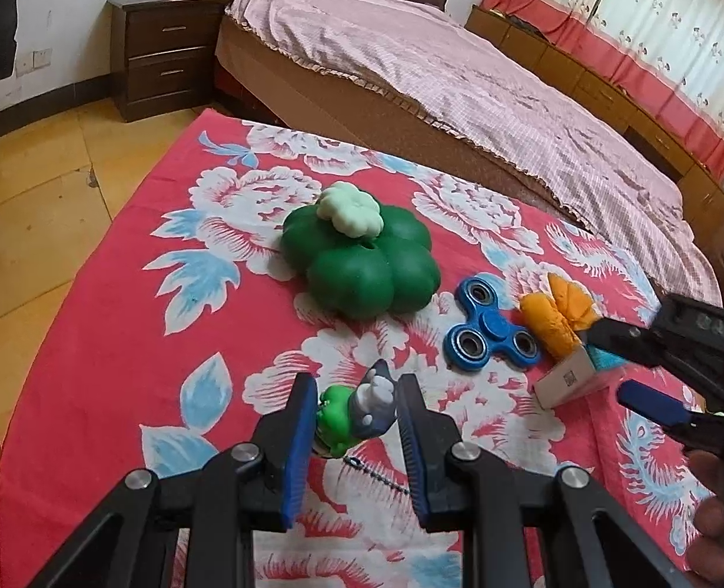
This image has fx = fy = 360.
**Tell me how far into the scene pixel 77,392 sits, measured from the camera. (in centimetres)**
Pixel 77,392 sits about 12 centimetres away.

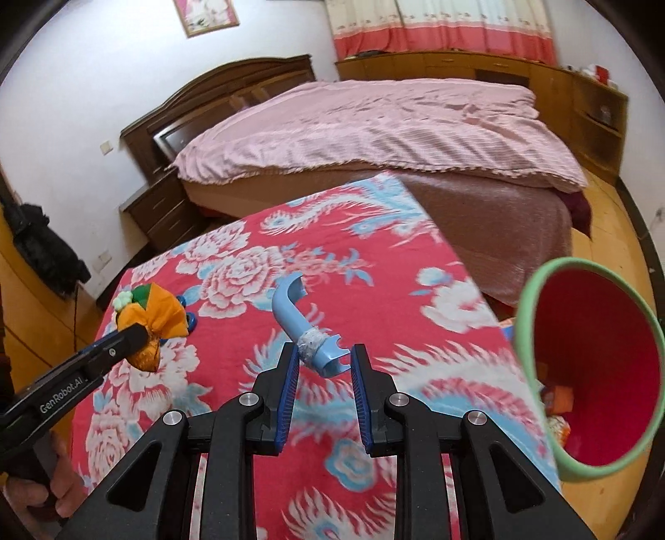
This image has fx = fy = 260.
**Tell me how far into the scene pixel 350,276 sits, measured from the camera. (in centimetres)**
Pixel 350,276 sits about 25 centimetres away.

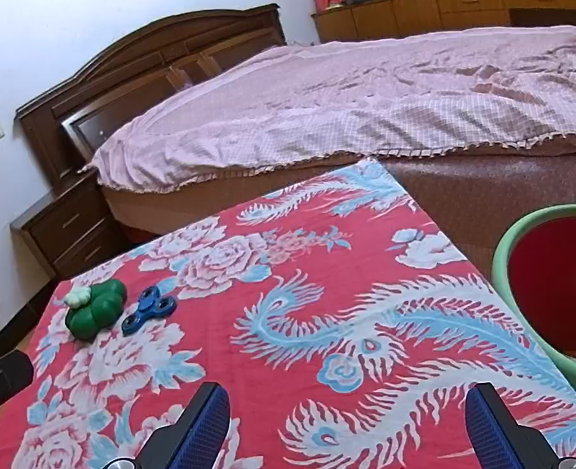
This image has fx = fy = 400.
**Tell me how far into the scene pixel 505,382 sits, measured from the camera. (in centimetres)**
Pixel 505,382 sits about 21 centimetres away.

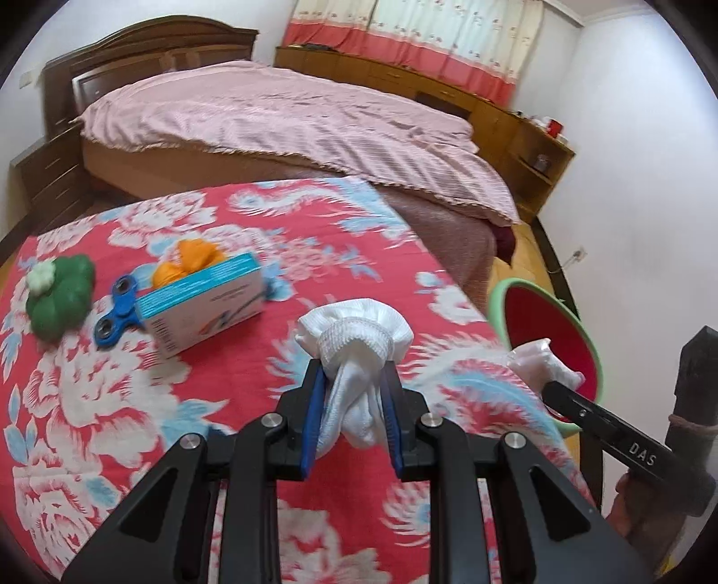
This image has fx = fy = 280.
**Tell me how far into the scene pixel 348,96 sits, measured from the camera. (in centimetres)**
Pixel 348,96 sits about 124 centimetres away.

